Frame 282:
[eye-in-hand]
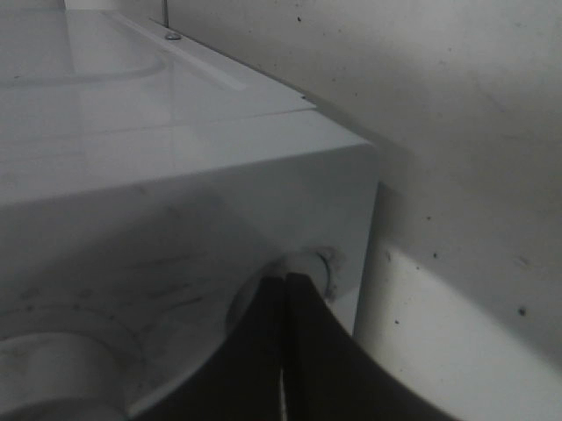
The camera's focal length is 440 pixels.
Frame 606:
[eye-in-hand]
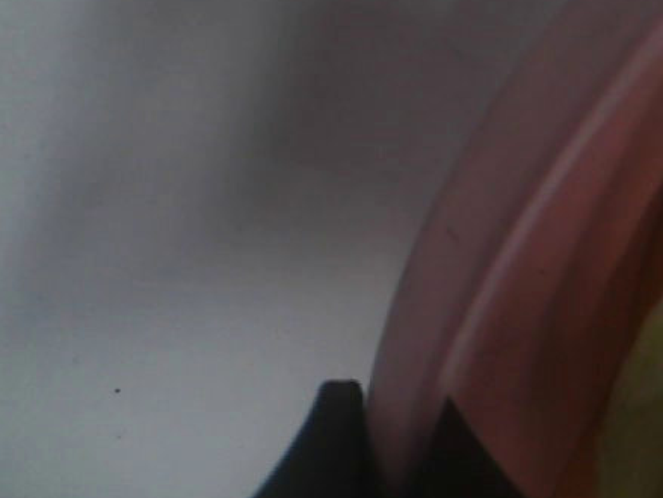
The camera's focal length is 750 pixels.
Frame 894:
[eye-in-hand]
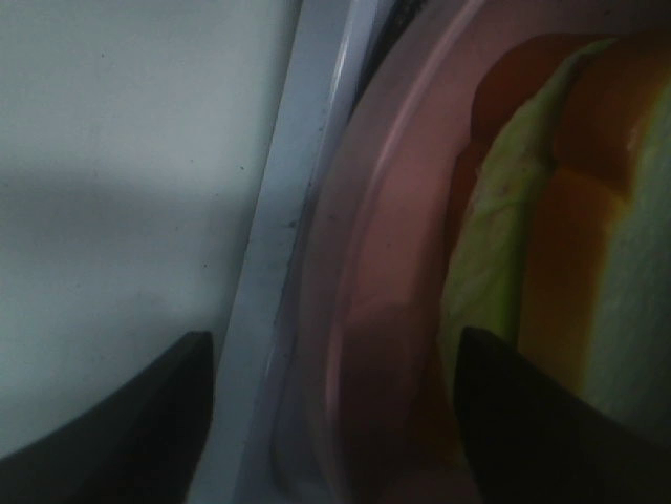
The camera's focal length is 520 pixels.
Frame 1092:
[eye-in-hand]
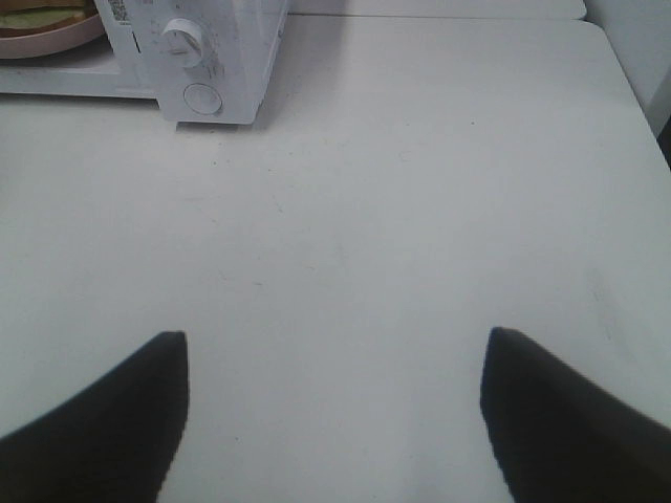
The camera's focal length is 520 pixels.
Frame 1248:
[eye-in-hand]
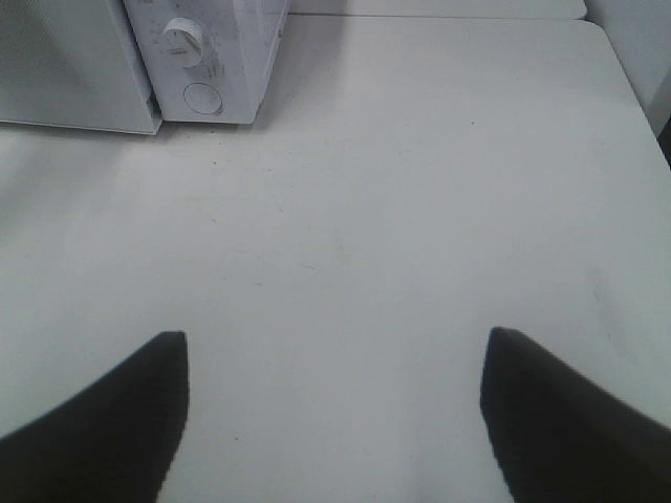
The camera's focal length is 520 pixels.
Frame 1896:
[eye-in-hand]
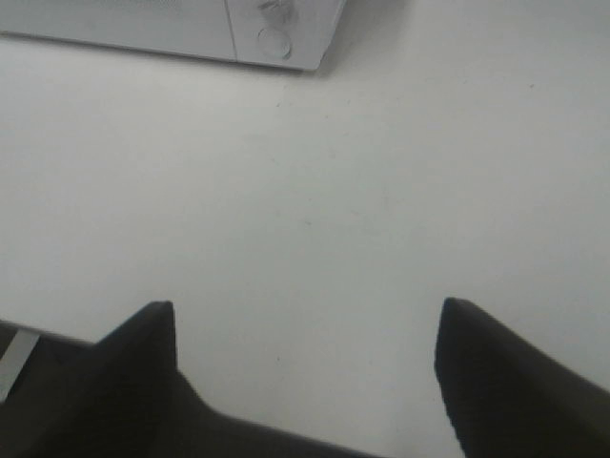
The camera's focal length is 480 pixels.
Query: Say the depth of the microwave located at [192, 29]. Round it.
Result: 0.51m.
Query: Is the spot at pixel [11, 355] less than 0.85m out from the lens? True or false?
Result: True.
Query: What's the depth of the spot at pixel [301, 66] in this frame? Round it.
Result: 0.51m.
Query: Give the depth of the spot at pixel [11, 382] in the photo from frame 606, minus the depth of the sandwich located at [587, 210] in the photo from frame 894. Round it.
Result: 0.06m.
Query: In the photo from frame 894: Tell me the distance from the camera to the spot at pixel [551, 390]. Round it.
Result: 0.09m.
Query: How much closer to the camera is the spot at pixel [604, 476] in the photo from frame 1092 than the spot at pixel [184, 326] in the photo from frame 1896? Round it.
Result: 0.30m.
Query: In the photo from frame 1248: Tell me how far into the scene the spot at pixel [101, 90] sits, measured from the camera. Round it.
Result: 0.51m.
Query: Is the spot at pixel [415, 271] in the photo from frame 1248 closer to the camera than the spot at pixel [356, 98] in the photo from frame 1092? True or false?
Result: True.
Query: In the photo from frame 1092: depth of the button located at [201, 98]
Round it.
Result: 0.51m.
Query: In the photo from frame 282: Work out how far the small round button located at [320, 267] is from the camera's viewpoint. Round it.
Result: 0.13m.
